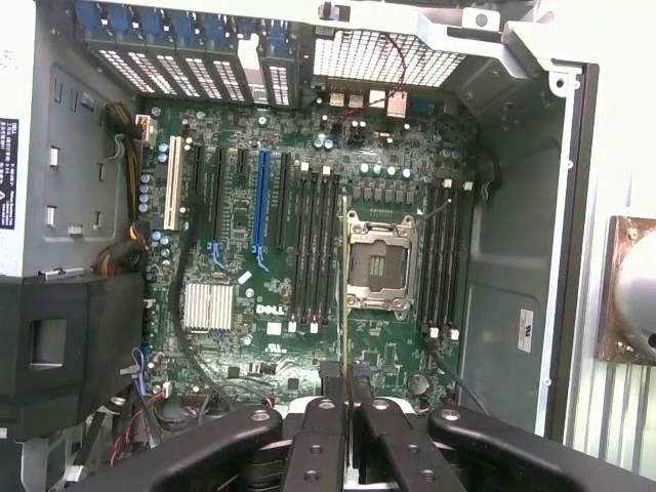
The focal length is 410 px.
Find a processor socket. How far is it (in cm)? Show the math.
Position in the image: (383, 248)
Edge pixels: (378, 308), (382, 223)
Apparent size = √((382 - 378)² + (308 - 223)²) = 85 px
Actual size ≈ 8.3 cm
Distance from the camera = focal length × actual size / apparent size = 410 × 8.3 / 85 = 40.0 cm
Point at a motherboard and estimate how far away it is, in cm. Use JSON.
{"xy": [299, 187], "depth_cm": 38.7}
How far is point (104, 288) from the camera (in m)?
0.291
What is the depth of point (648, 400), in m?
0.441
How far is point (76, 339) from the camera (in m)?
0.263
